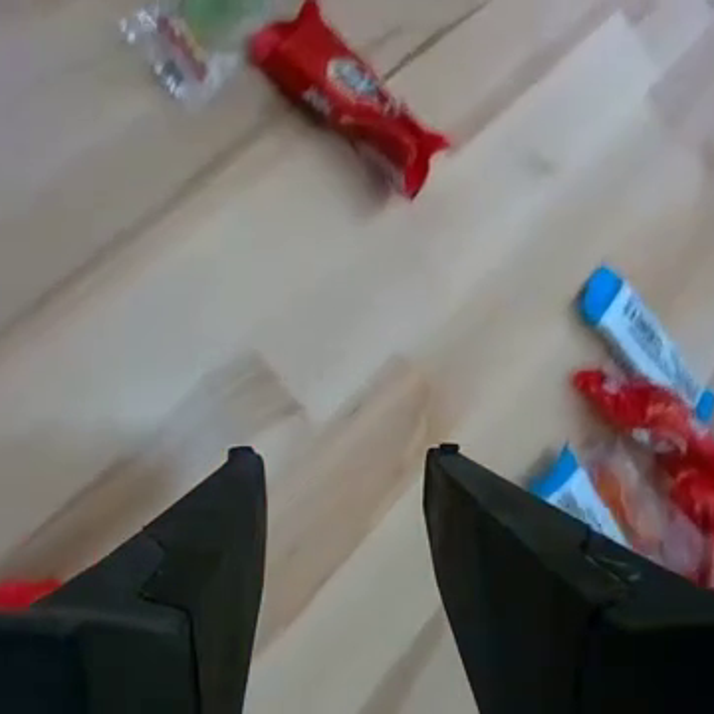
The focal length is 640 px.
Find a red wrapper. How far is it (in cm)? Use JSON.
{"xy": [316, 70], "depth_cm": 24.7}
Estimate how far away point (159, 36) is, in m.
0.237
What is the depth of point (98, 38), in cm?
22.8
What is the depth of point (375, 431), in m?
0.254
